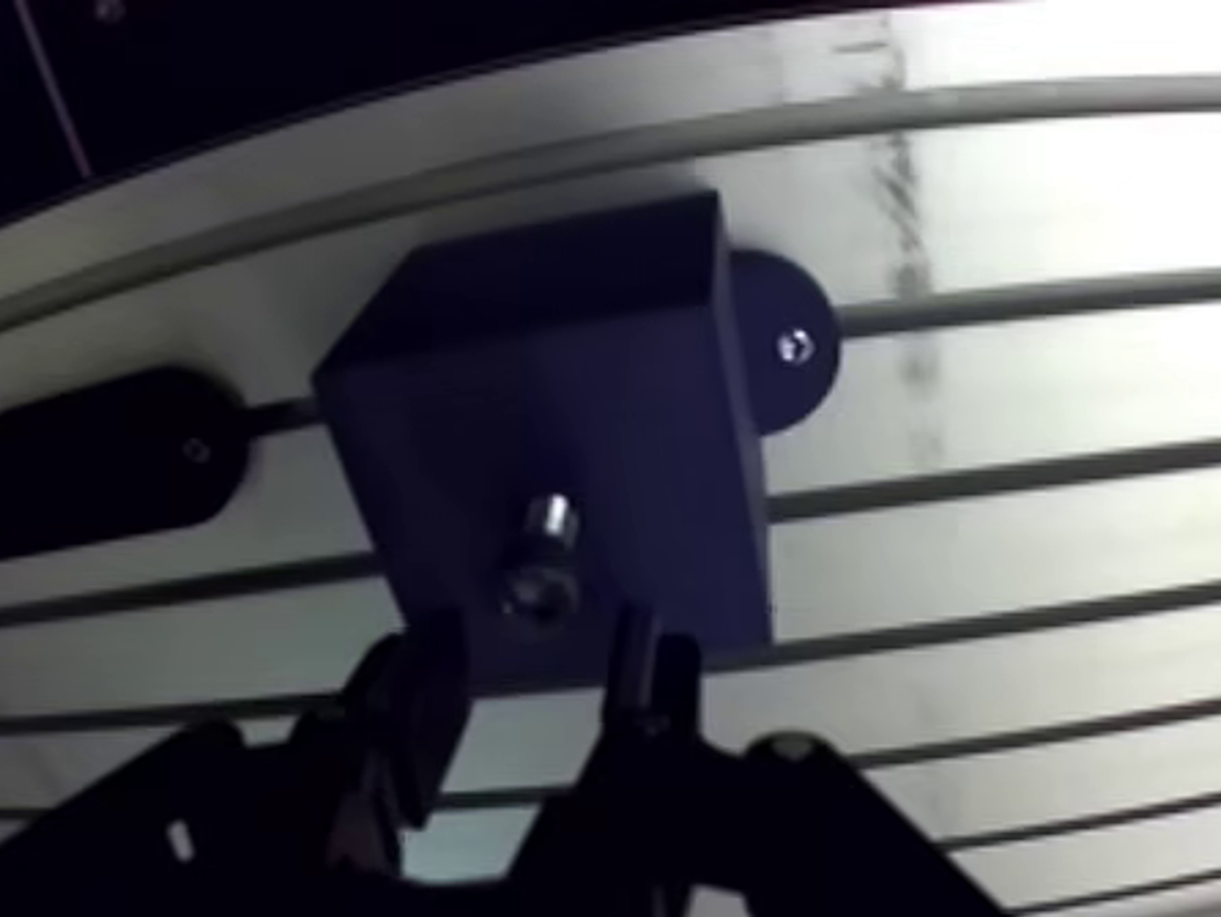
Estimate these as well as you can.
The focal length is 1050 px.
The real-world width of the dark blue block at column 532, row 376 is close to 0.076 meters.
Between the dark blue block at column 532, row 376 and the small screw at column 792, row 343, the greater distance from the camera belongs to the small screw.
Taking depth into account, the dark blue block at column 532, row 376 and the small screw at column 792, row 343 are 0.078 meters apart.
